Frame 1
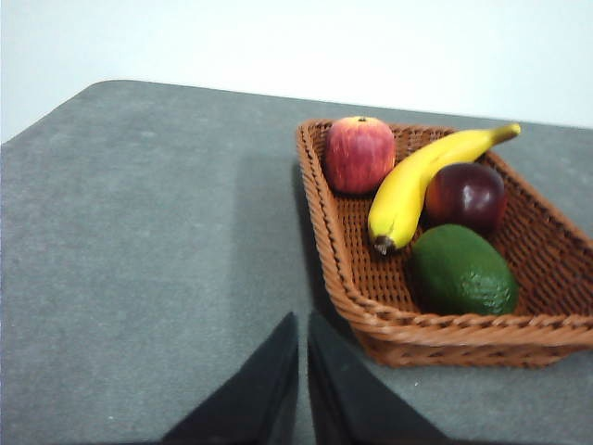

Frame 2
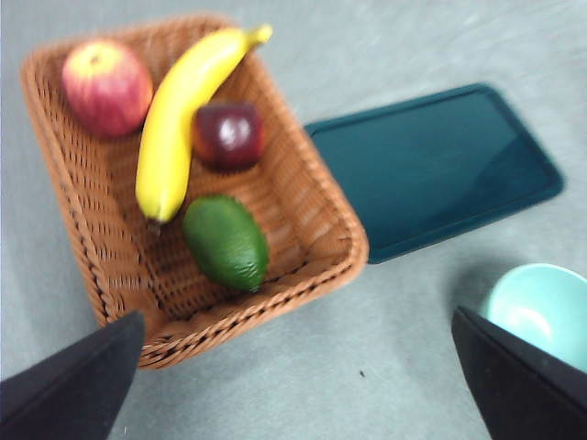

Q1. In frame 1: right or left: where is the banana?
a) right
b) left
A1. a)

